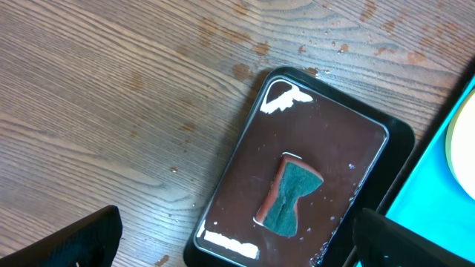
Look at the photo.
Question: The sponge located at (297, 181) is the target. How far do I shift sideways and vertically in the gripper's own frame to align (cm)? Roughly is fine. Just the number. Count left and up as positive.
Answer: [-7, -11]

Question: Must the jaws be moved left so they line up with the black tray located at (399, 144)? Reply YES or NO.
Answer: NO.

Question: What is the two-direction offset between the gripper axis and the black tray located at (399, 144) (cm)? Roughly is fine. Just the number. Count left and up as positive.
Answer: [-19, -7]

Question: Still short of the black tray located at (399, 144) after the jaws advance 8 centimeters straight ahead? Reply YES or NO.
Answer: YES.

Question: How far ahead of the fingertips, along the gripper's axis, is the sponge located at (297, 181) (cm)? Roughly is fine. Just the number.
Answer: 16

